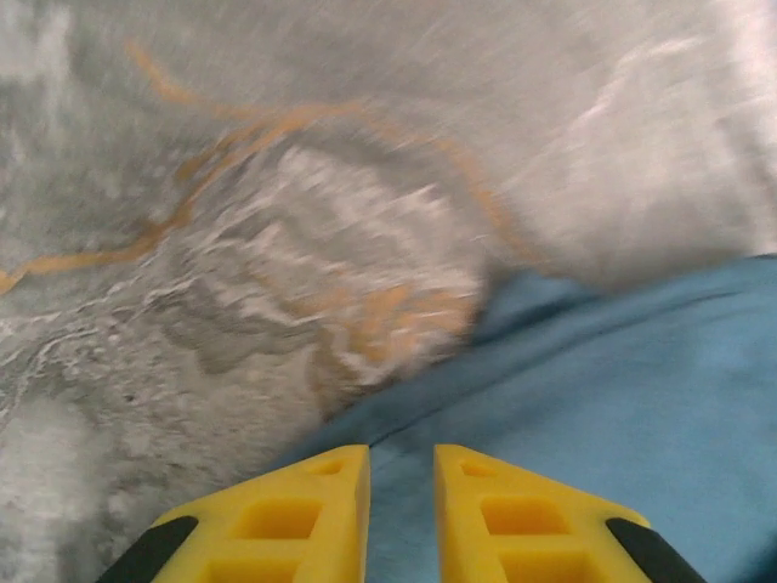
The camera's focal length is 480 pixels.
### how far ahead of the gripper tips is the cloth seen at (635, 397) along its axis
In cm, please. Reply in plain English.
The cloth seen at (635, 397) lies ahead of the gripper tips, along the gripper axis, by 2.5 cm.

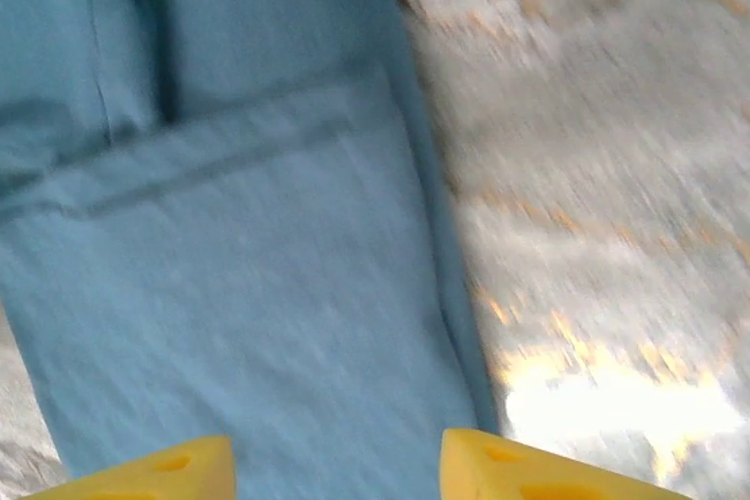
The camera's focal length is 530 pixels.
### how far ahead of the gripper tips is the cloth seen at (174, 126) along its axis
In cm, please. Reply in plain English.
The cloth seen at (174, 126) lies ahead of the gripper tips, along the gripper axis, by 8.1 cm.

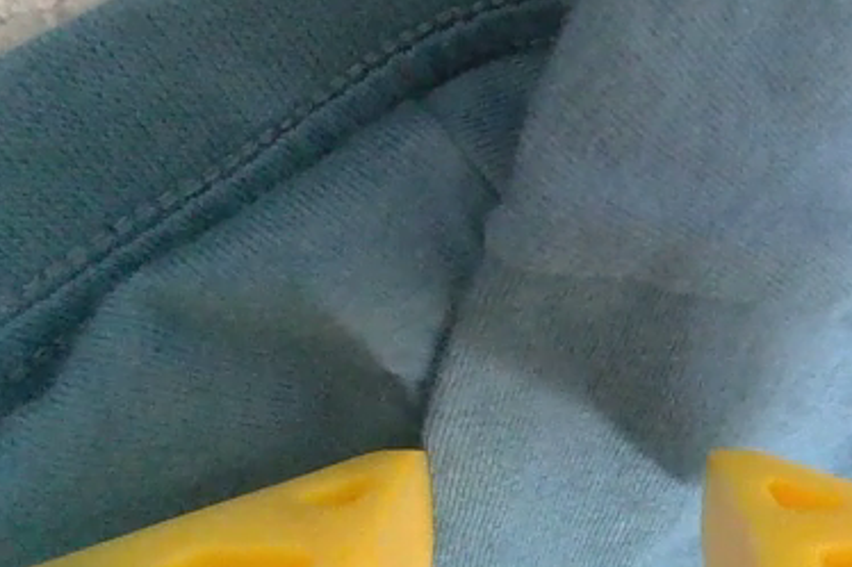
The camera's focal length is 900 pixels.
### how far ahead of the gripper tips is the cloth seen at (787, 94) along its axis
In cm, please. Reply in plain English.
The cloth seen at (787, 94) lies ahead of the gripper tips, along the gripper axis, by 1.5 cm.

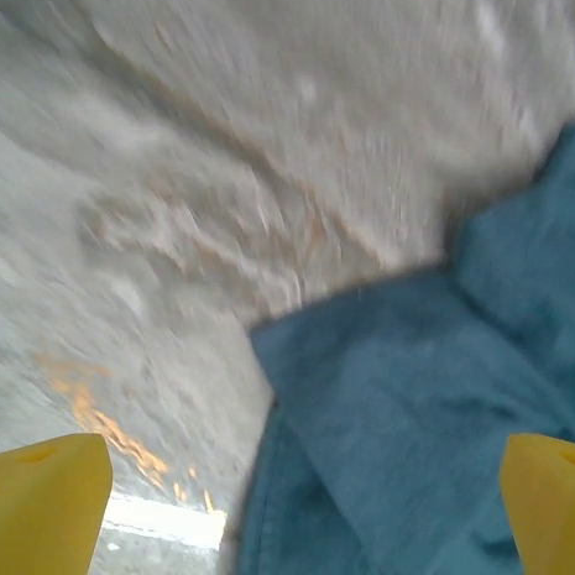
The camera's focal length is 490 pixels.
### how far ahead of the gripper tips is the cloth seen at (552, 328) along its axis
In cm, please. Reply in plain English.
The cloth seen at (552, 328) lies ahead of the gripper tips, along the gripper axis, by 14.7 cm.

